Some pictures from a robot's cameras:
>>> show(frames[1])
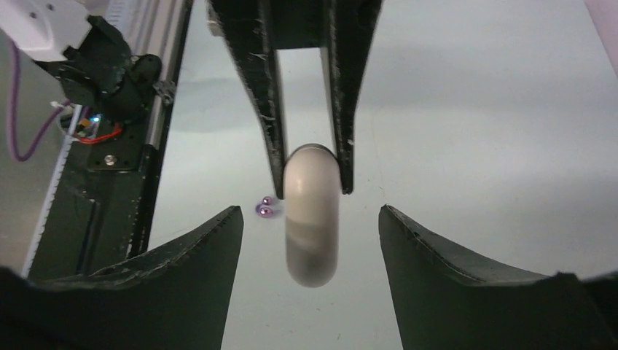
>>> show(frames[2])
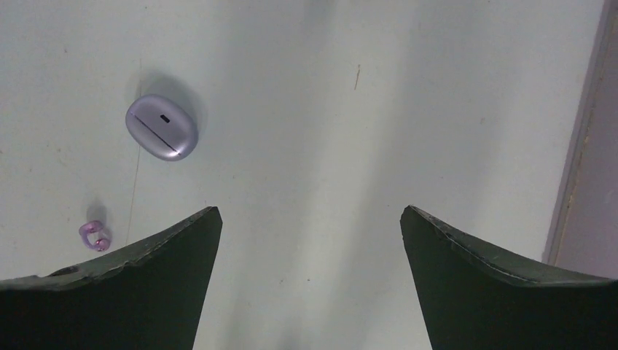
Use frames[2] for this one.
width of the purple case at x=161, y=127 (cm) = 6
